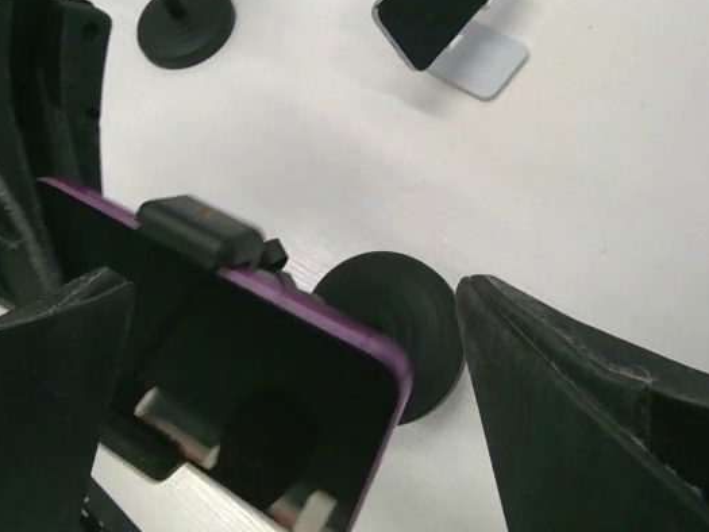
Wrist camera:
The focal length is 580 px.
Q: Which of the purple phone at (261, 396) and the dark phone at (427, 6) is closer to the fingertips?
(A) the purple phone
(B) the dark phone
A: A
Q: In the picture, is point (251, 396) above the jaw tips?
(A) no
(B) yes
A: A
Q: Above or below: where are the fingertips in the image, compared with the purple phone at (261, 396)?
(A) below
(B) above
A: B
